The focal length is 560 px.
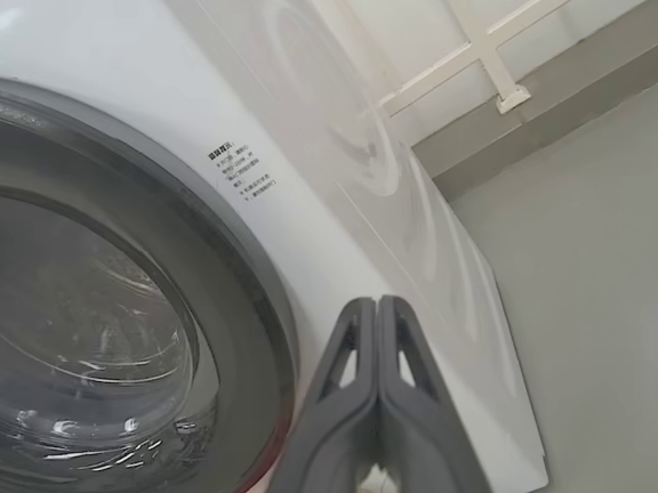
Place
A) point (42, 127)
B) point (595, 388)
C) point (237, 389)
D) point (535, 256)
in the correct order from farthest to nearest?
point (535, 256) → point (595, 388) → point (237, 389) → point (42, 127)

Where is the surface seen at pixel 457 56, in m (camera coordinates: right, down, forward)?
(0.286, -0.423, 1.258)

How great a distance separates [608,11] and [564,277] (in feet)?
2.460

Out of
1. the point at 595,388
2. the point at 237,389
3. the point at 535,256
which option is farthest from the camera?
the point at 535,256

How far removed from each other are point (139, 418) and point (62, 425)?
0.091 meters

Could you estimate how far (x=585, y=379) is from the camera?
680 mm

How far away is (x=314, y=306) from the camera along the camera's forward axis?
18.92 inches

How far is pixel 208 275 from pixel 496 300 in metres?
0.536

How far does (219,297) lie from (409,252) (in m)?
0.208

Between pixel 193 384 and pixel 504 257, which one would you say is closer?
pixel 193 384

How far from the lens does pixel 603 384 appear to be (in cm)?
65.7

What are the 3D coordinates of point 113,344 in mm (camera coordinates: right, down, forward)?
(-222, 102, 591)

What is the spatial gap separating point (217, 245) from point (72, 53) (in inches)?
6.39

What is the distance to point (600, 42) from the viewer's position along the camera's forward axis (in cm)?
123.9

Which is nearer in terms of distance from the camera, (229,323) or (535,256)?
(229,323)

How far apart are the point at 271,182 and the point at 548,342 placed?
20.46 inches

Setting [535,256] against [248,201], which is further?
[535,256]

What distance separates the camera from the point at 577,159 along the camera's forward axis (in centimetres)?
109.3

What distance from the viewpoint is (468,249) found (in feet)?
2.817

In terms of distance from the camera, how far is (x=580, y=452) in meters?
0.607

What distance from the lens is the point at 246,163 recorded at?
16.66 inches

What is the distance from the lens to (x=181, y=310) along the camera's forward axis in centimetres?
48.0

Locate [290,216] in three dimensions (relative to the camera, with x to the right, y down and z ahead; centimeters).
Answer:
(-3.0, -2.3, 44.1)
